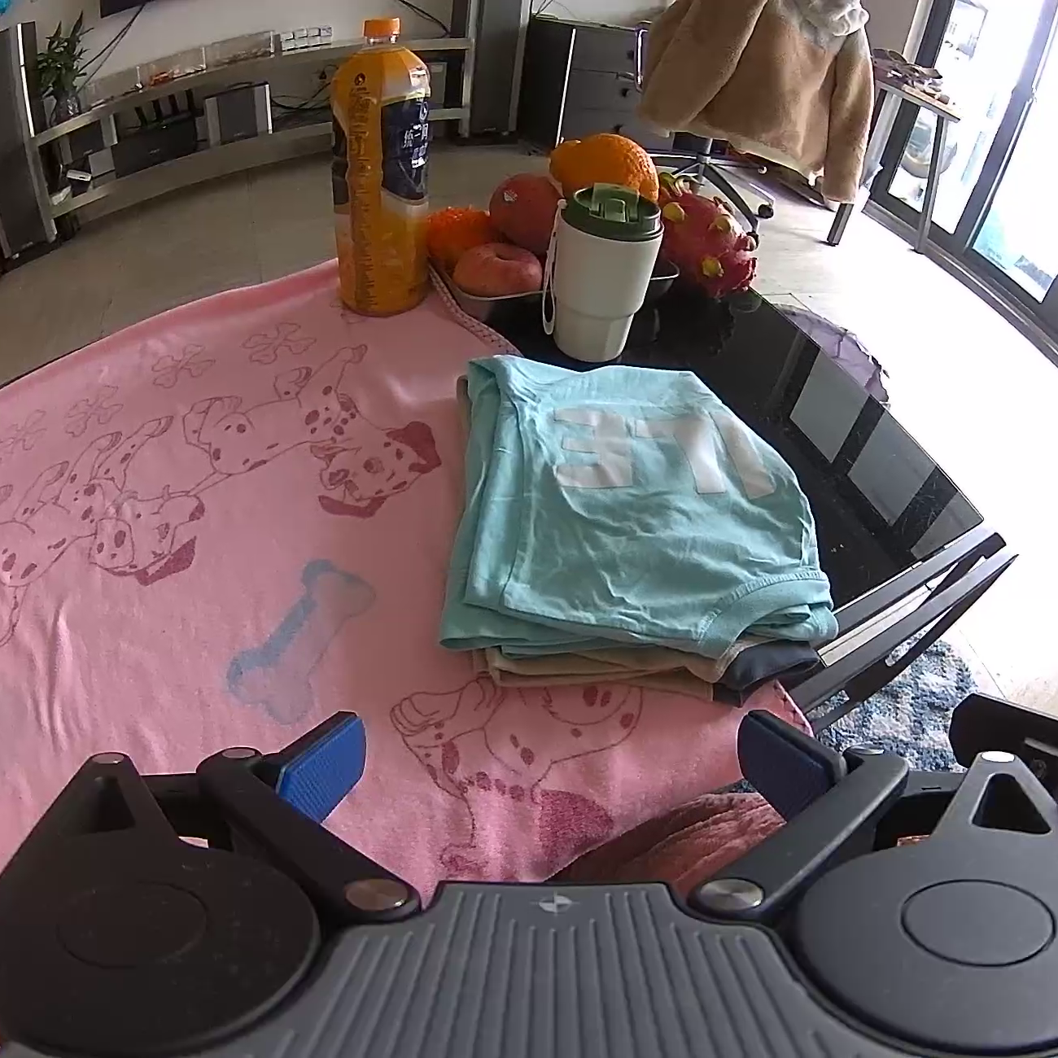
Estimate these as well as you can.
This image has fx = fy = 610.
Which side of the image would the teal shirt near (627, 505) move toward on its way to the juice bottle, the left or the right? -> left
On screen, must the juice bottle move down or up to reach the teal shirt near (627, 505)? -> down
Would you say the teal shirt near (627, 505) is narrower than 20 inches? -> yes
